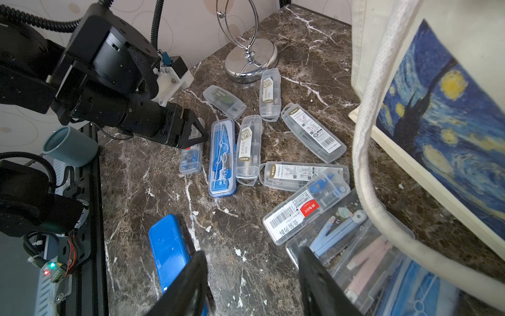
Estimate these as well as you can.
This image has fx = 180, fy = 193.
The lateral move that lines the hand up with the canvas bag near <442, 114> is 16 cm to the right.
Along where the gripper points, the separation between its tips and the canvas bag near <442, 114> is 9 cm.
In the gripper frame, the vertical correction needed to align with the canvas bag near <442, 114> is 5 cm up.
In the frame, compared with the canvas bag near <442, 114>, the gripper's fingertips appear lower.
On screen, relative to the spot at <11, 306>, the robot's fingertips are higher.
